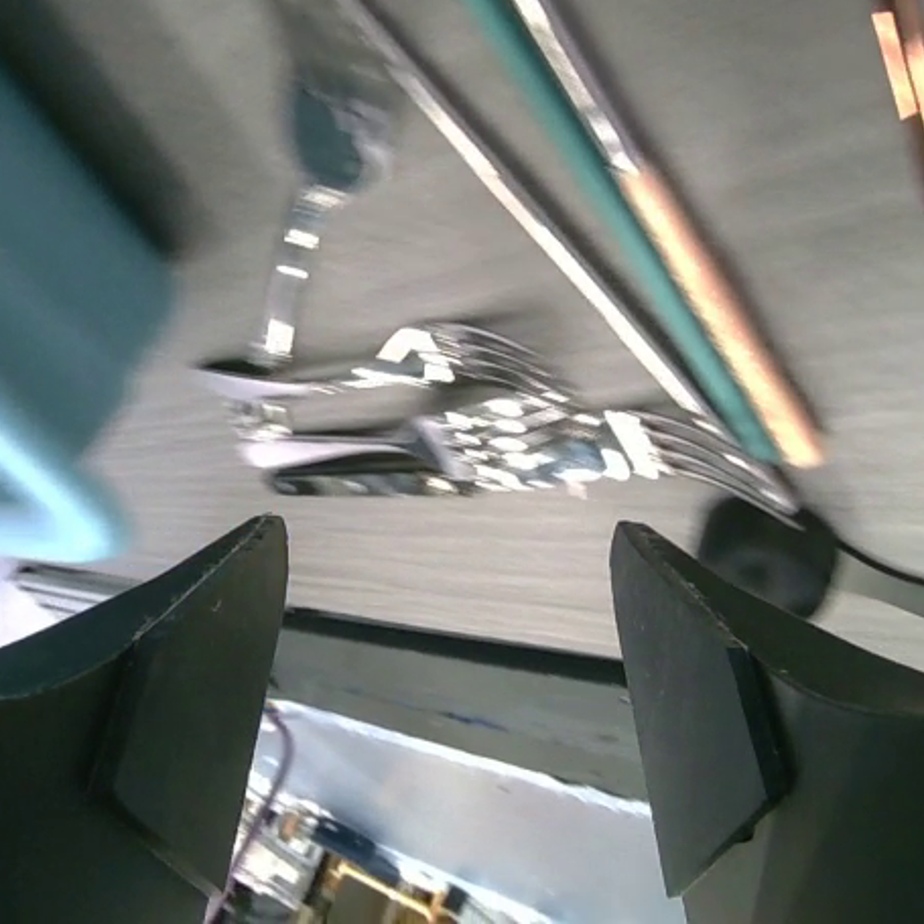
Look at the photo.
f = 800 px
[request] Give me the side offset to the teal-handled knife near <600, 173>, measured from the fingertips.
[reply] right by 1.2 in
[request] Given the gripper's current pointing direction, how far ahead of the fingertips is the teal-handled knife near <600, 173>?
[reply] 2.2 in
